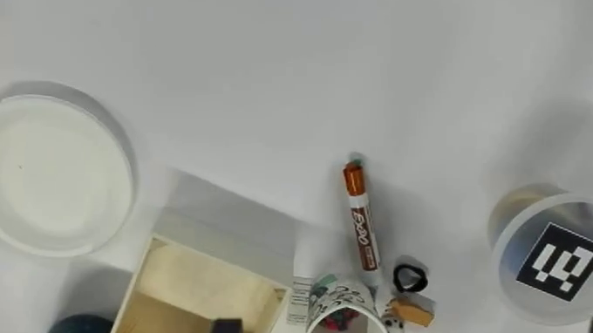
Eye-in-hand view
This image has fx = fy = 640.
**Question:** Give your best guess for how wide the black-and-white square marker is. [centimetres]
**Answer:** 5.6 centimeters

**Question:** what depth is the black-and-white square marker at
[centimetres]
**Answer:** 53.2 centimeters

